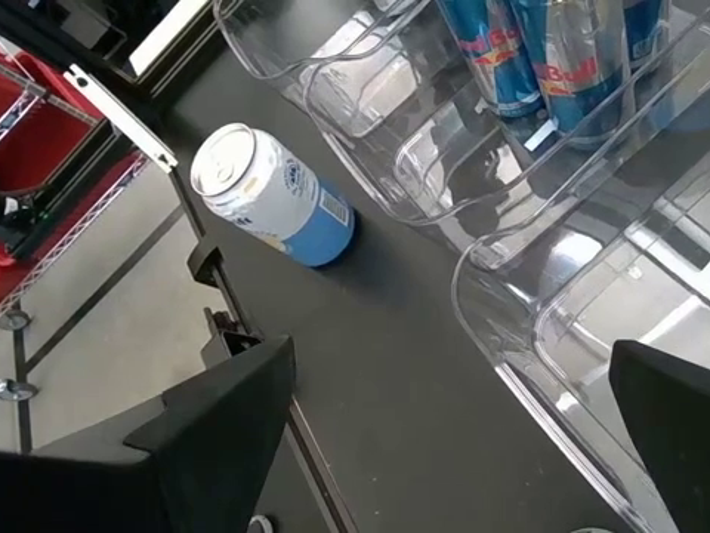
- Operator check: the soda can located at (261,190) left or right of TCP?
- The answer is left.
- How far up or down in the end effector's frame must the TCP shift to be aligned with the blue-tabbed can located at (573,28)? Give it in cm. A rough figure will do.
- Move 8 cm up.
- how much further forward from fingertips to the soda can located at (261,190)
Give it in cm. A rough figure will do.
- 21 cm or so.
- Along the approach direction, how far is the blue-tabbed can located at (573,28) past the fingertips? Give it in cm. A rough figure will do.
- Approx. 17 cm.
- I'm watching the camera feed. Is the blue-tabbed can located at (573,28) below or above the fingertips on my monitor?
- In the shot, the blue-tabbed can located at (573,28) is above the fingertips.
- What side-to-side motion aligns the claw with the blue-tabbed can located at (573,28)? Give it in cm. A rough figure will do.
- That's 7 cm to the right.
